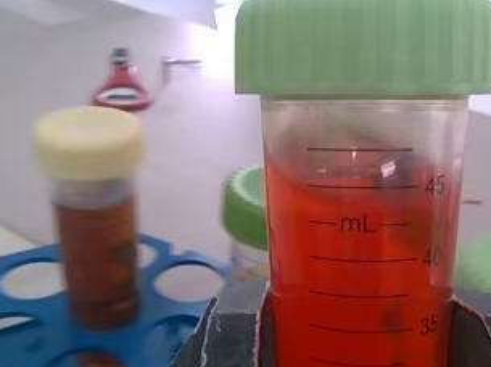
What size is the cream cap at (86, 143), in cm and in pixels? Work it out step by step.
True size ≈ 3.2 cm
Opposite edges: (37, 148), (142, 138)
Apparent size = sqrt((142 - 37)^2 + (148 - 138)^2) = 105 px
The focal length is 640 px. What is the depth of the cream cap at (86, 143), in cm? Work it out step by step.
Distance from the camera = focal length * true size / apparent size = 640 * 3.2 / 105 = 19.5 cm
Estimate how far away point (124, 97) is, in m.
0.540
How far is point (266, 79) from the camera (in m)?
0.078
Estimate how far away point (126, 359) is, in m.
0.216
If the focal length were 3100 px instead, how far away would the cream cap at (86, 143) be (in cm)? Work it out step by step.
Distance from the camera = focal length * true size / apparent size = 3100 * 3.2 / 105 = 94.5 cm
